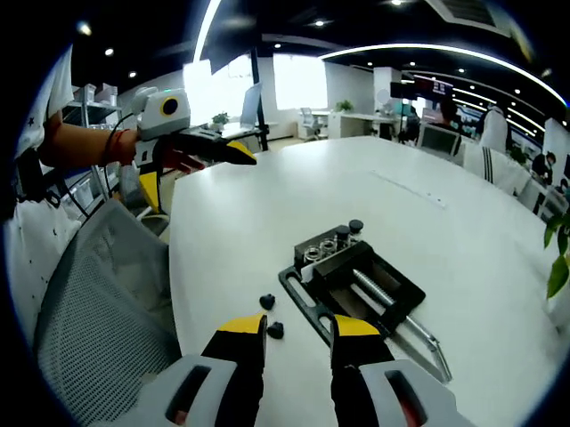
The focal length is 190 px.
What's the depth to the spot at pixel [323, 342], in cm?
Maybe 17.3 cm.
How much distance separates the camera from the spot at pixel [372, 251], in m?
I'd say 0.222 m.
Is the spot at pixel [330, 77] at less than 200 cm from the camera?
No.
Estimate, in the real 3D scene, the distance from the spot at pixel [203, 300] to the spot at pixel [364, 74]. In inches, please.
About 283.6 in, straight-line.
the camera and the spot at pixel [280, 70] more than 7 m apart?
No.
